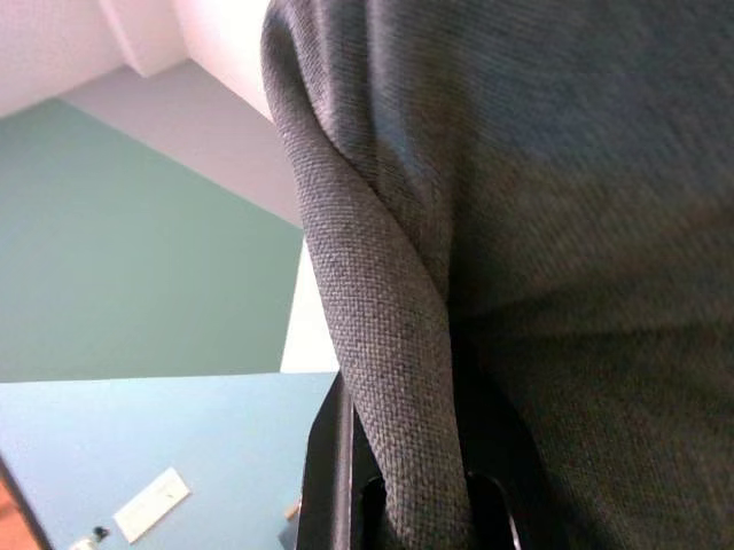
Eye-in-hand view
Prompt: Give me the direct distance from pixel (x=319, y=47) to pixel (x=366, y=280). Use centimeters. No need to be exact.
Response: 4

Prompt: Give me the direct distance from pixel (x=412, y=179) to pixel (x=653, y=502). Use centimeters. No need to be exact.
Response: 6

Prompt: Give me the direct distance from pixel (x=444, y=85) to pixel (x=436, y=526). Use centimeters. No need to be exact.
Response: 6

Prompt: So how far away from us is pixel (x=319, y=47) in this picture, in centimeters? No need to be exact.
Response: 8

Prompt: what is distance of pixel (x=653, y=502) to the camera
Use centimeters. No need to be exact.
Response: 7

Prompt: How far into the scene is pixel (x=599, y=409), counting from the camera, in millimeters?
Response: 78

